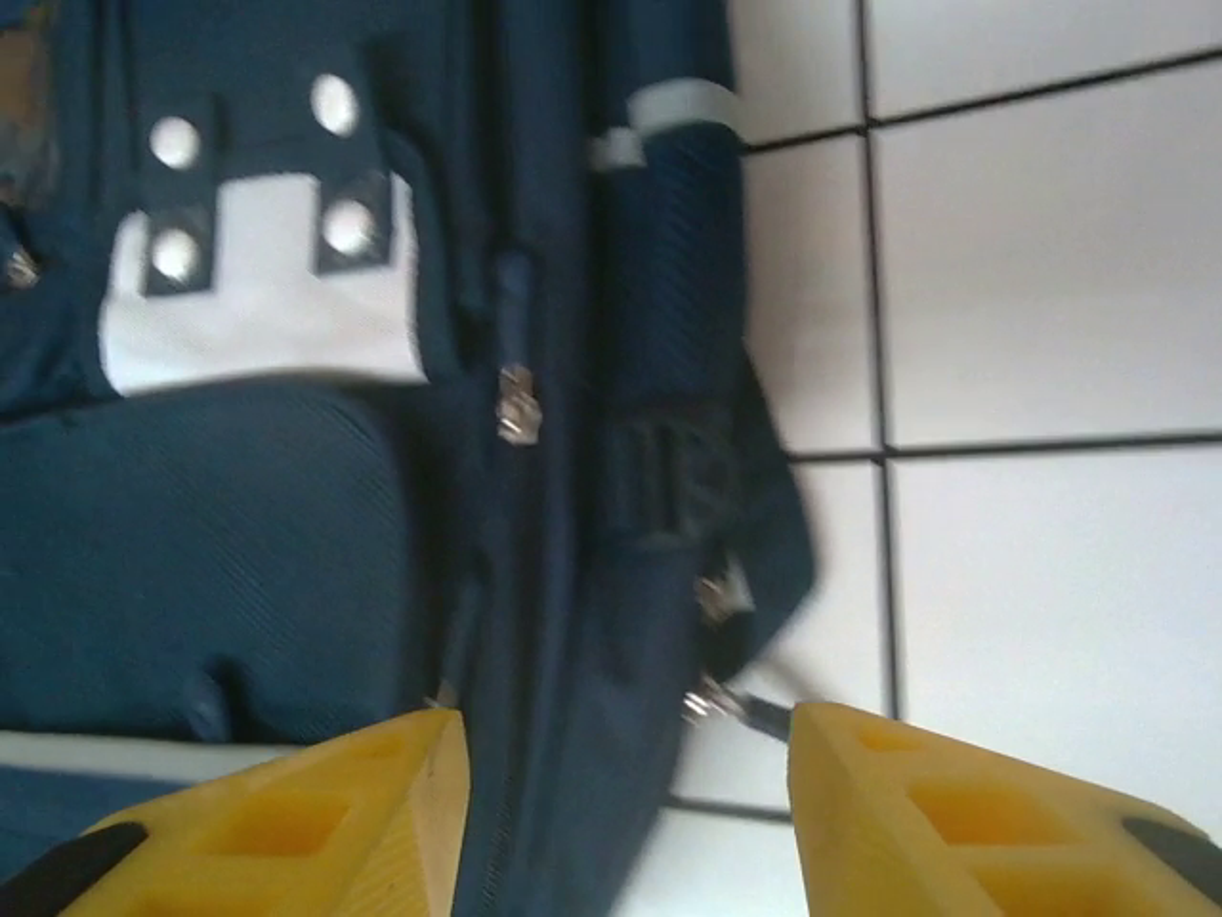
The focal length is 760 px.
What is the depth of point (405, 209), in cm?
19.9
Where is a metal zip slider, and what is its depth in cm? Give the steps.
Position in the image: (520, 415)
Opposite edges: (519, 365), (519, 446)
Apparent size = 446 - 365 = 81 px
Actual size ≈ 2.0 cm
Distance from the camera = focal length · actual size / apparent size = 760 · 2.0 / 81 = 18.8 cm
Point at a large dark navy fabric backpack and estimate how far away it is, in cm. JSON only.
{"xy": [384, 415], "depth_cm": 19.5}
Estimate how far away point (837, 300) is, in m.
0.221
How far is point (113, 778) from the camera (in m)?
0.211
